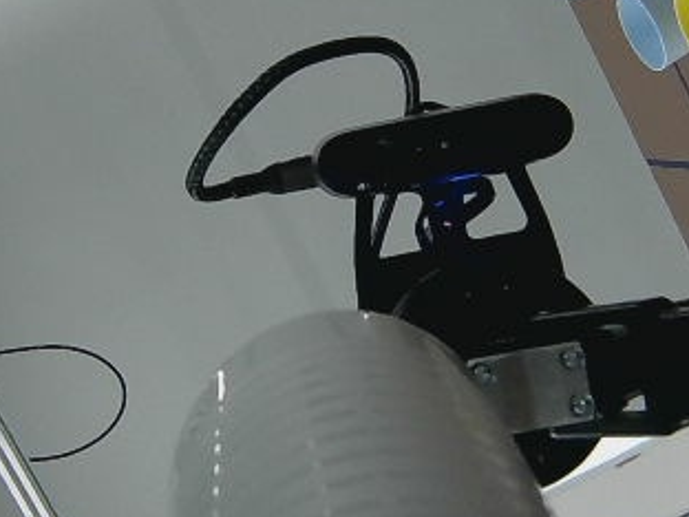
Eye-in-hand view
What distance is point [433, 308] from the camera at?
0.31 meters
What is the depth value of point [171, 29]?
2.46 meters
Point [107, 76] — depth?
2.46 meters
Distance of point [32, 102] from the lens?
2.46 meters
